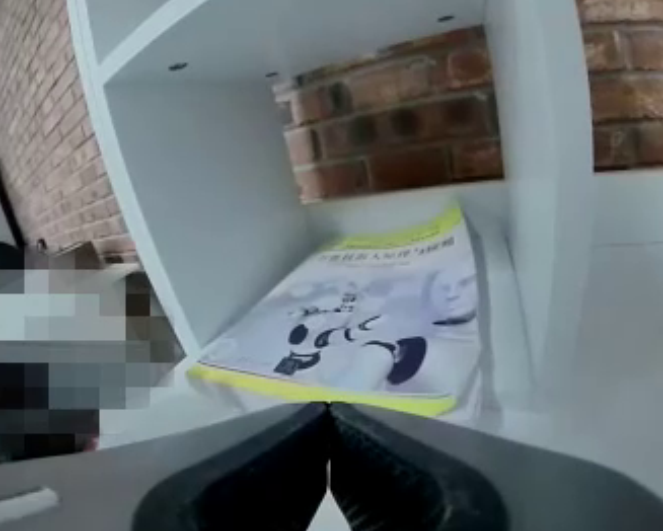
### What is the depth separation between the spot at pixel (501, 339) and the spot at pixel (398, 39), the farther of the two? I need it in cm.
7.0

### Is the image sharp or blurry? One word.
Blurry

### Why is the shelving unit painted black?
The shelving unit isn't black; it is white.

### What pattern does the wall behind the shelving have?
Rows of bricks

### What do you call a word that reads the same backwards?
A palindrome

